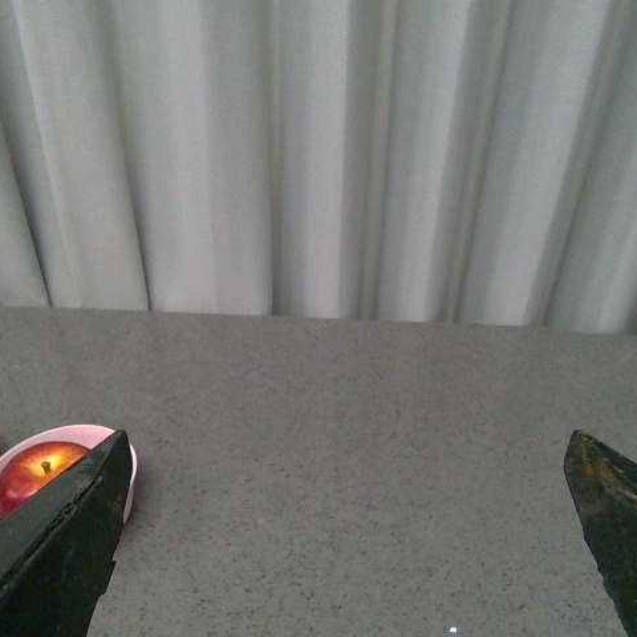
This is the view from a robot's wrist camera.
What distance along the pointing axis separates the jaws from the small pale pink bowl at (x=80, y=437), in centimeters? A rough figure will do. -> 28
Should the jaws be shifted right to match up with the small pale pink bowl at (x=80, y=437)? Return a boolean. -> false
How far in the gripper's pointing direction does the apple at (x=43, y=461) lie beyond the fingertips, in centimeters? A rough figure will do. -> 23
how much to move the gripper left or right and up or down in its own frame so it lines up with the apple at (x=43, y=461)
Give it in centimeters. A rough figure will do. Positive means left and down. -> 21, 23
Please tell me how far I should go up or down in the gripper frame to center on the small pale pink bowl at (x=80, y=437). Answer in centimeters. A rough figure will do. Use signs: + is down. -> 25
